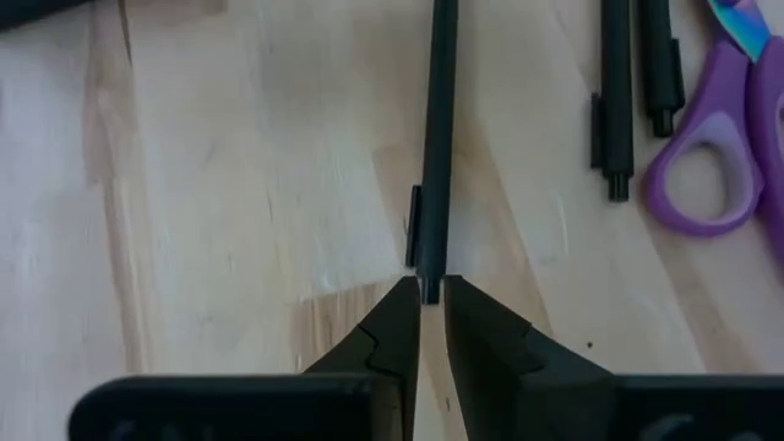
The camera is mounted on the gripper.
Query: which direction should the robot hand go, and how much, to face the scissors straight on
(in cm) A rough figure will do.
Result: Right by 11 centimeters, up by 4 centimeters.
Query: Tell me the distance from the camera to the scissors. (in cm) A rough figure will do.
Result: 14 centimeters.
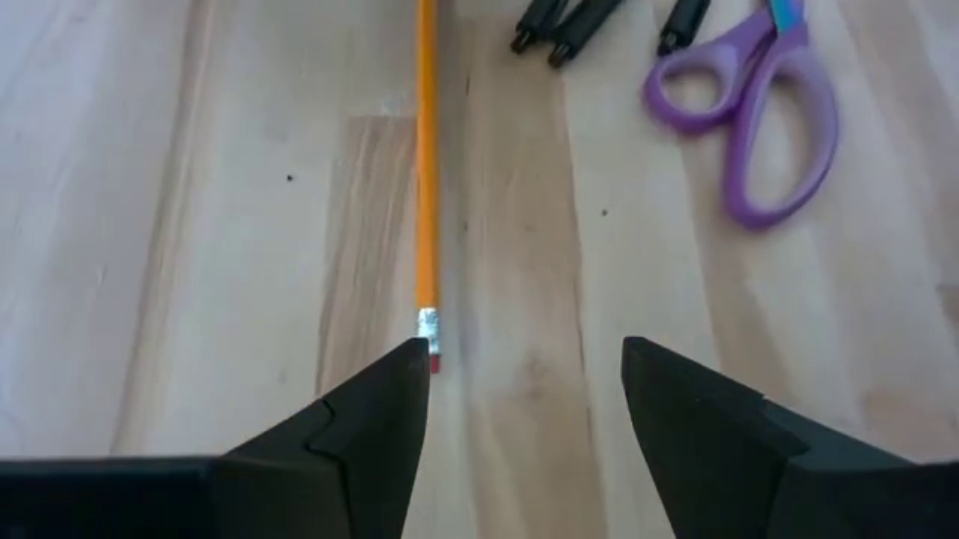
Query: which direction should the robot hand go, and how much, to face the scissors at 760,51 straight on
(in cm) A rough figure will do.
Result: Right by 10 centimeters, up by 7 centimeters.
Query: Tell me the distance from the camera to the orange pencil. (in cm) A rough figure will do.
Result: 17 centimeters.
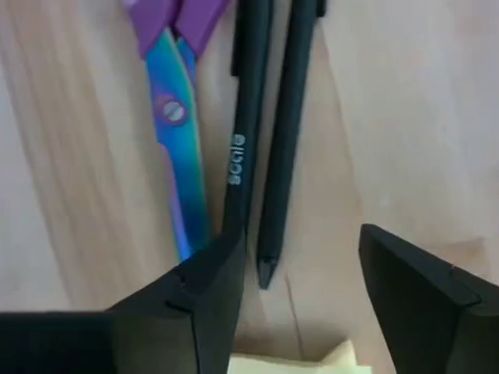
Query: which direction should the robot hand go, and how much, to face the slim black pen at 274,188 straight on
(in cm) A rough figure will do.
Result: Left by 1 centimeter, up by 1 centimeter.
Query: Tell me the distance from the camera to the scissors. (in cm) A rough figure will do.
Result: 12 centimeters.
